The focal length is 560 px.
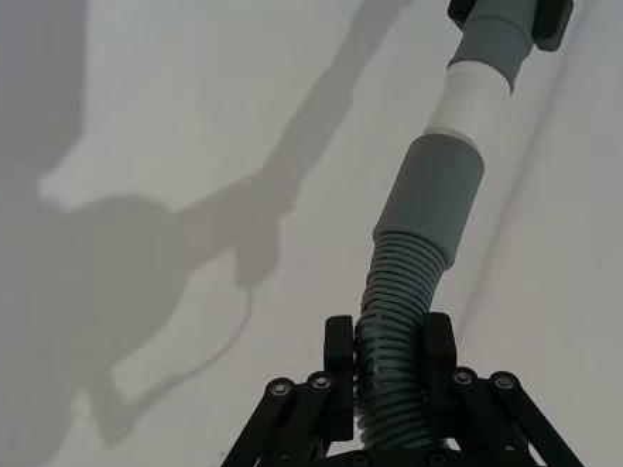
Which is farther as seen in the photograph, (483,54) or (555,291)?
(555,291)

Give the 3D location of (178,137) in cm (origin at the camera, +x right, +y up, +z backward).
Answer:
(-4.7, 3.4, -20.5)

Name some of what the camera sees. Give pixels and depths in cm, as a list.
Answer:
- ribbed hose [400, 325]: 15.8 cm

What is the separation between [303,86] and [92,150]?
3.53 inches

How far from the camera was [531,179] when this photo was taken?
0.384 metres

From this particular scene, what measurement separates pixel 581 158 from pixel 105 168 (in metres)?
0.371

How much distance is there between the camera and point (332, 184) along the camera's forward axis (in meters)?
0.262

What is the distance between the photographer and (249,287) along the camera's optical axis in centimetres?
24.4

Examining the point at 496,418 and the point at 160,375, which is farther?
the point at 160,375

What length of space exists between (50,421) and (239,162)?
0.116 m

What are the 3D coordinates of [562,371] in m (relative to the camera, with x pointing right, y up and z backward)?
(0.222, -0.122, -0.463)

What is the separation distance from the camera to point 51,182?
18.1 cm

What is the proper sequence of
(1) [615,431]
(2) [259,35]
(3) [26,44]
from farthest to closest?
1. (1) [615,431]
2. (2) [259,35]
3. (3) [26,44]

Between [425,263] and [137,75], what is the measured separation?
0.112 m

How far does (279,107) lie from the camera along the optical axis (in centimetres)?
23.1

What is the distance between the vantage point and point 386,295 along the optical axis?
16.2cm

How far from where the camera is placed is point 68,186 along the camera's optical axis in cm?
18.5

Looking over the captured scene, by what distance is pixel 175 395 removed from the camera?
233 mm
